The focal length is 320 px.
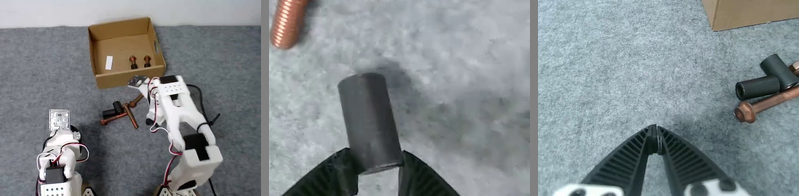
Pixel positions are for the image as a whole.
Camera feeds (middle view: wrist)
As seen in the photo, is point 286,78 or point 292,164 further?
point 292,164

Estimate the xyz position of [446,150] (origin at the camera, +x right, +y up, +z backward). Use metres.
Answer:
(0.021, -0.023, -0.143)

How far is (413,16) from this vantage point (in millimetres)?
117

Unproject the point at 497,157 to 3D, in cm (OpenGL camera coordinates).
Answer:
(4.3, -2.6, -14.2)

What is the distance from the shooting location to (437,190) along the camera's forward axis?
0.10 m

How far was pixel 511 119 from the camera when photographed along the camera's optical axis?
0.13 m

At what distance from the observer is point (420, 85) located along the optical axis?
12.9cm

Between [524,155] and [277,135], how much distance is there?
0.361ft

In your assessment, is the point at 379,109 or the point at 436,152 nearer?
the point at 379,109

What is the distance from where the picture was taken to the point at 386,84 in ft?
0.43

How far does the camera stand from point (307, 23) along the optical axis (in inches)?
4.77

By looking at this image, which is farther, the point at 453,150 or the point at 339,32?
the point at 453,150

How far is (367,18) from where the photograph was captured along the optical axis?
11.9 centimetres

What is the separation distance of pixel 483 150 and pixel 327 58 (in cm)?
7.7

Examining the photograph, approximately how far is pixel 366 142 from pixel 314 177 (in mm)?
21

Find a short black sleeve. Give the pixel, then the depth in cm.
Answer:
[368,122], 11.2 cm

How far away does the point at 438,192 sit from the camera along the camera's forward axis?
0.10 m

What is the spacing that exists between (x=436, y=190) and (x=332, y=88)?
0.06m
